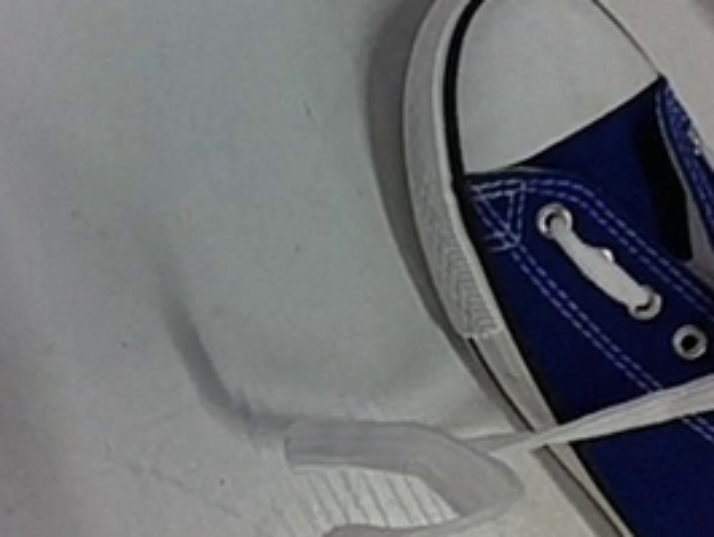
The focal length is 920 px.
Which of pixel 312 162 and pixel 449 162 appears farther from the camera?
pixel 312 162

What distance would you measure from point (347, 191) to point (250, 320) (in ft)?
0.155

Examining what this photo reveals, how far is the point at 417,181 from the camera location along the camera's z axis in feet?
0.824

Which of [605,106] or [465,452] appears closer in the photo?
[605,106]

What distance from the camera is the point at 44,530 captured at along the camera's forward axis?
234mm

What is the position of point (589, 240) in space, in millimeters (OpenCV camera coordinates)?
(62, -7, 240)

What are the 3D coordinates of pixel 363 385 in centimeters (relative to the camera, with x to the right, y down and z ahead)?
(0.2, 3.3, 26.0)

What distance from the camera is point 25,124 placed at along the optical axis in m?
0.247

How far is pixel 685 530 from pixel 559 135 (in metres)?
0.118

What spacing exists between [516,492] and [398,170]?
10.3 cm

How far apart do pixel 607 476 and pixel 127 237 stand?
0.492 ft

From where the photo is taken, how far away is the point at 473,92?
0.789ft

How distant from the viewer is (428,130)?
9.66 inches

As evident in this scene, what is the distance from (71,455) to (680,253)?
0.175 meters

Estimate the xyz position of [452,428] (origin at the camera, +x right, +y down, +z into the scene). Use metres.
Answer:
(0.028, 0.047, 0.264)

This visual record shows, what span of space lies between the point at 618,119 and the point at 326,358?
105 millimetres

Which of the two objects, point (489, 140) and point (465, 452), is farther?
point (465, 452)

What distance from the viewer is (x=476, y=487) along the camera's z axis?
0.263 metres

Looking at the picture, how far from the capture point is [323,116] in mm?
268

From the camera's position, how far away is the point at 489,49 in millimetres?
240

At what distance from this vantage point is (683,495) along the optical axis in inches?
9.60
